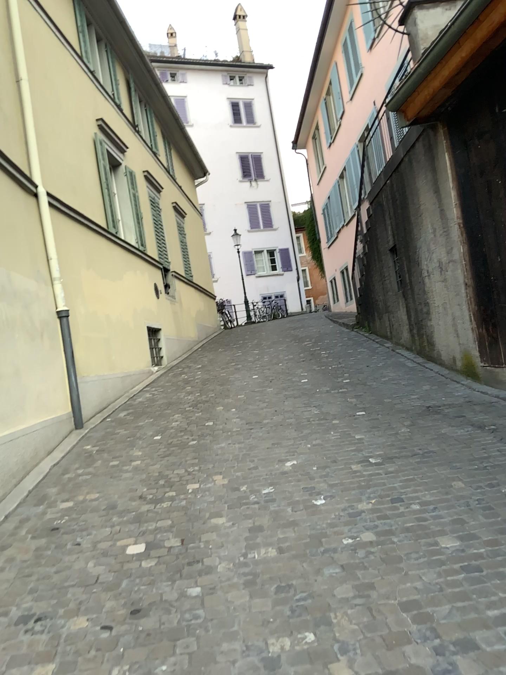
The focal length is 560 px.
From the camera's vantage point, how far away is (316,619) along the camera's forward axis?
2350mm

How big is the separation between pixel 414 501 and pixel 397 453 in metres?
0.97

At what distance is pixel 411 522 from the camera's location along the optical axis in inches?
124

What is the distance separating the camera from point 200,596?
8.69ft

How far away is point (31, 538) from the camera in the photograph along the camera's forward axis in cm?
357

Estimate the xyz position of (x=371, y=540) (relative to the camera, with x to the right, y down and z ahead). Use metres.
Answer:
(0.62, 1.09, 2.99)

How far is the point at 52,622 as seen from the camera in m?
2.58

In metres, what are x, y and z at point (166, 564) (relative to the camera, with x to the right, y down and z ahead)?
(-0.47, 1.22, 3.01)

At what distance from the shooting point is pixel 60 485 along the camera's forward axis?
4508 millimetres

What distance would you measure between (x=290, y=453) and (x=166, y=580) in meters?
2.04

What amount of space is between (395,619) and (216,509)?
1.64 m

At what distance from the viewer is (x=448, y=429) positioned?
16.0 ft

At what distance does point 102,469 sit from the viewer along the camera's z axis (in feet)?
15.8

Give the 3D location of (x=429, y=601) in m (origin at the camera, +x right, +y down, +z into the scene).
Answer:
(0.74, 1.12, 2.38)

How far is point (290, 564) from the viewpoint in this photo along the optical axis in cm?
285
